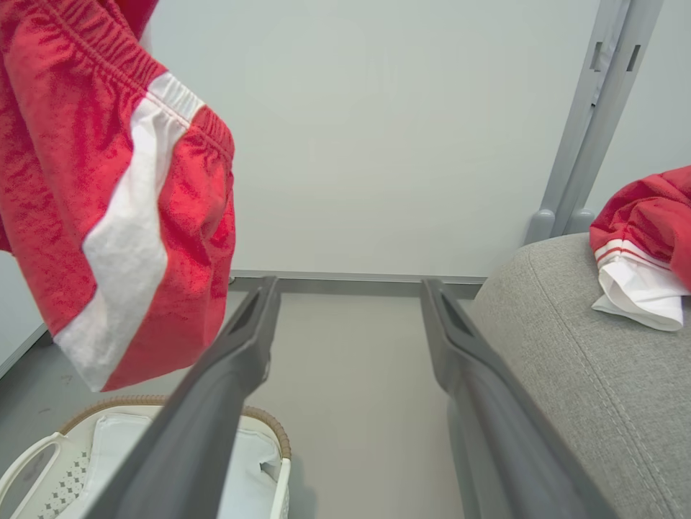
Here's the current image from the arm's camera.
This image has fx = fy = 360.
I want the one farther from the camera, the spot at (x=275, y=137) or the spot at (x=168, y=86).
The spot at (x=275, y=137), I'd say.
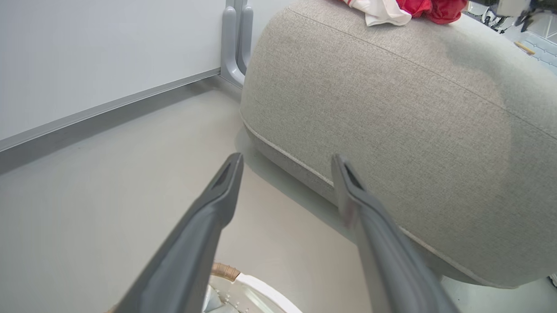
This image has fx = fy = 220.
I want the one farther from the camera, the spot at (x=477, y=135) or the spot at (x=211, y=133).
The spot at (x=211, y=133), I'd say.
